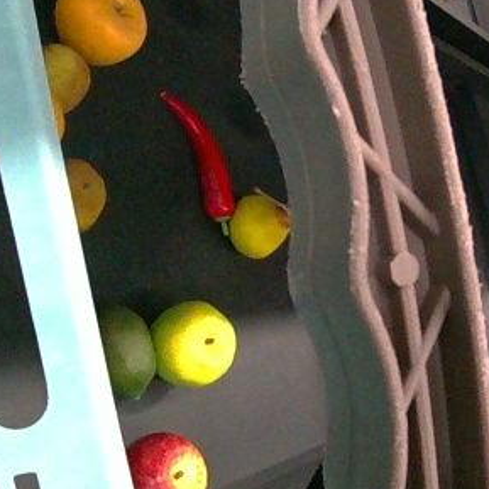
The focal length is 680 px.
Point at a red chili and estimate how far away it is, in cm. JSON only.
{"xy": [215, 185], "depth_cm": 70.7}
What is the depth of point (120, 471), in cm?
25.0
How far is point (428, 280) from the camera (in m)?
0.073
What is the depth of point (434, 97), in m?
0.072
